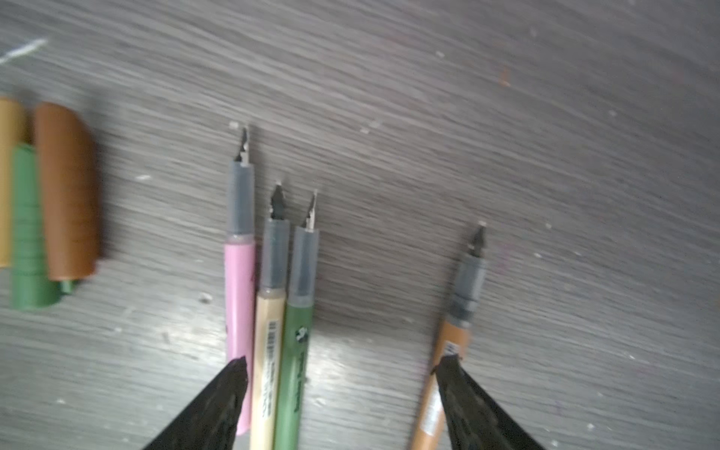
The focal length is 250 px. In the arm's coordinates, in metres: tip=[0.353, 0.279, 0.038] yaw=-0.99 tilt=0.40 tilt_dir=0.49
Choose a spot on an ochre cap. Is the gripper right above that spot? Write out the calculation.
Ochre cap: pixel (63, 139)
Spot straight below the gripper: (341, 338)
Offset right in the picture ≈ -0.098 m
Offset up in the picture ≈ 0.080 m
Picture right, in the arm's axes = (cos(yaw), sin(yaw)) = (cos(-0.99), sin(-0.99)) = (0.549, -0.836)
Picture up, in the arm's axes = (-sin(yaw), cos(yaw)) = (0.836, 0.549)
Move = offset right × picture right + offset up × picture up = -0.098 × (0.549, -0.836) + 0.080 × (0.836, 0.549) = (0.013, 0.126) m
Target = tip + move = (0.353, 0.279) + (0.013, 0.126) = (0.366, 0.405) m
Length of the move = √(0.013² + 0.126²) = 0.127 m
Lined up (within 0.02 m)? 0.127 ≥ 0.02, so no
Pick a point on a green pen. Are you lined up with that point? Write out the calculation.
Green pen: pixel (301, 293)
Spot straight below the gripper: (341, 338)
Offset right in the picture ≈ -0.018 m
Offset up in the picture ≈ 0.022 m
Picture right, in the arm's axes = (cos(yaw), sin(yaw)) = (cos(-0.99), sin(-0.99)) = (0.549, -0.836)
Picture up, in the arm's axes = (-sin(yaw), cos(yaw)) = (0.836, 0.549)
Move = offset right × picture right + offset up × picture up = -0.018 × (0.549, -0.836) + 0.022 × (0.836, 0.549) = (0.009, 0.027) m
Target = tip + move = (0.353, 0.279) + (0.009, 0.027) = (0.362, 0.306) m
Length of the move = √(0.009² + 0.027²) = 0.028 m
Lined up (within 0.02 m)? 0.028 ≥ 0.02, so no
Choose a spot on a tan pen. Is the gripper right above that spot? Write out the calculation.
Tan pen: pixel (276, 236)
Spot straight below the gripper: (341, 338)
Offset right in the picture ≈ -0.028 m
Offset up in the picture ≈ 0.046 m
Picture right, in the arm's axes = (cos(yaw), sin(yaw)) = (cos(-0.99), sin(-0.99)) = (0.549, -0.836)
Picture up, in the arm's axes = (-sin(yaw), cos(yaw)) = (0.836, 0.549)
Move = offset right × picture right + offset up × picture up = -0.028 × (0.549, -0.836) + 0.046 × (0.836, 0.549) = (0.023, 0.049) m
Target = tip + move = (0.353, 0.279) + (0.023, 0.049) = (0.376, 0.328) m
Length of the move = √(0.023² + 0.049²) = 0.054 m
Lined up (within 0.02 m)? 0.054 ≥ 0.02, so no
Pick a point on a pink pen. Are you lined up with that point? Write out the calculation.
Pink pen: pixel (241, 188)
Spot straight below the gripper: (341, 338)
Offset right in the picture ≈ -0.042 m
Offset up in the picture ≈ 0.064 m
Picture right, in the arm's axes = (cos(yaw), sin(yaw)) = (cos(-0.99), sin(-0.99)) = (0.549, -0.836)
Picture up, in the arm's axes = (-sin(yaw), cos(yaw)) = (0.836, 0.549)
Move = offset right × picture right + offset up × picture up = -0.042 × (0.549, -0.836) + 0.064 × (0.836, 0.549) = (0.030, 0.070) m
Target = tip + move = (0.353, 0.279) + (0.030, 0.070) = (0.383, 0.349) m
Length of the move = √(0.030² + 0.070²) = 0.076 m
Lined up (within 0.02 m)? 0.076 ≥ 0.02, so no
